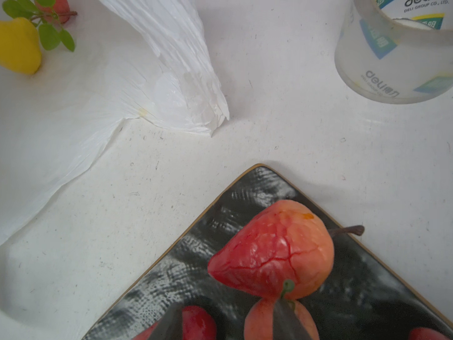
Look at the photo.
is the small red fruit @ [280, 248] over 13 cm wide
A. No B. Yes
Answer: A
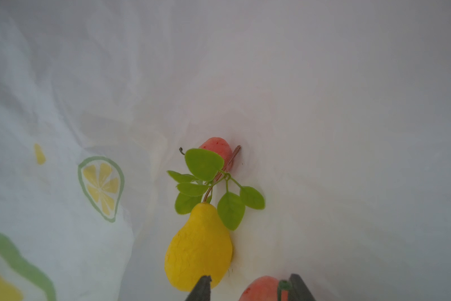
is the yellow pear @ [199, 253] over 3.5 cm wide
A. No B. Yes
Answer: B
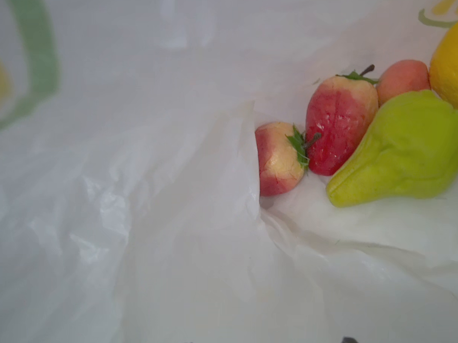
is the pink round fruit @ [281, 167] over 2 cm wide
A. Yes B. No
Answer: A
